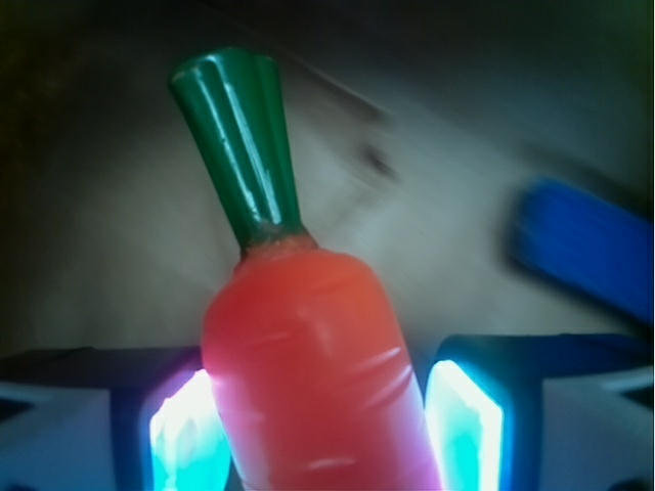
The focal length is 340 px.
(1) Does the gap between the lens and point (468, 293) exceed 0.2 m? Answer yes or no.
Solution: no
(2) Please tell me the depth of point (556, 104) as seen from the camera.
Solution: 0.104 m
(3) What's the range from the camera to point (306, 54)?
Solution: 0.108 m
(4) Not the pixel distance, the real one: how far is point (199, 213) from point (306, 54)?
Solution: 0.062 m
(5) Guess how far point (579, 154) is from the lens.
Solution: 0.103 m
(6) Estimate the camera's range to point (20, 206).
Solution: 0.104 m
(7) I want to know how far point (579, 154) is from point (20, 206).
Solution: 0.184 m
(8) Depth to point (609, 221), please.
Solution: 0.095 m
